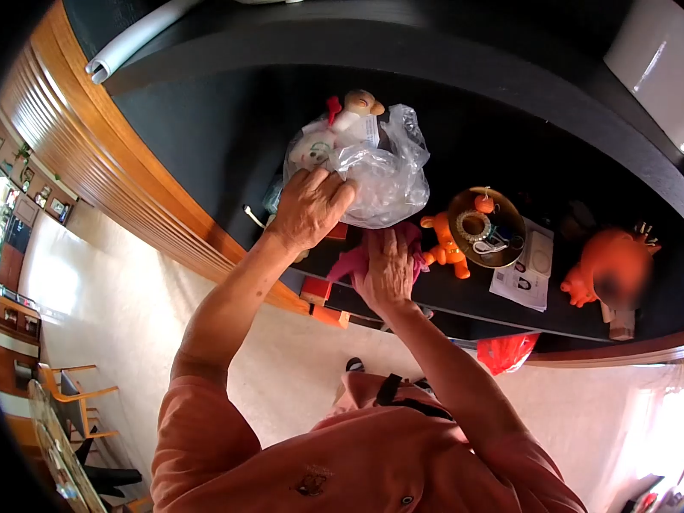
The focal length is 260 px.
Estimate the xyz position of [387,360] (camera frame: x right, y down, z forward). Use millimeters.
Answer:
(258, 613, 1441)

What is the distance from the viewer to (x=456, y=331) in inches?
33.83

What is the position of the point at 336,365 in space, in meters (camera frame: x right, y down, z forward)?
(-0.041, 0.629, 1.423)

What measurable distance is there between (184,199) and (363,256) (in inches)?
12.78

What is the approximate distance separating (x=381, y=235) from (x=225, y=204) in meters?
0.291

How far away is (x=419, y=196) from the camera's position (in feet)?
1.075

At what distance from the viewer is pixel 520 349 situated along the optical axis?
0.635 m

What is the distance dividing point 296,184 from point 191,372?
0.274m

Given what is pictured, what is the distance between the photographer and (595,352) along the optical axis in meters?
0.483

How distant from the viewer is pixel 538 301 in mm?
440

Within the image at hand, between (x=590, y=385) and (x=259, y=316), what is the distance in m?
2.407

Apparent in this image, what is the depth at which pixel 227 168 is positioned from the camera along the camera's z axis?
389 mm

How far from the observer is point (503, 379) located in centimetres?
117.8

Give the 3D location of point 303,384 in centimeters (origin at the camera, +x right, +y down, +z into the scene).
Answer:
(-23.7, 73.8, 138.5)

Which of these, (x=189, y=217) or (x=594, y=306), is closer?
(x=189, y=217)

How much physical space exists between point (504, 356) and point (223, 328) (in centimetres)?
74.2

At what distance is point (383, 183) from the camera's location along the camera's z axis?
32.9 centimetres

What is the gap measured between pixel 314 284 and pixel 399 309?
521 mm

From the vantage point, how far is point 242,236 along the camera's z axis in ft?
1.576
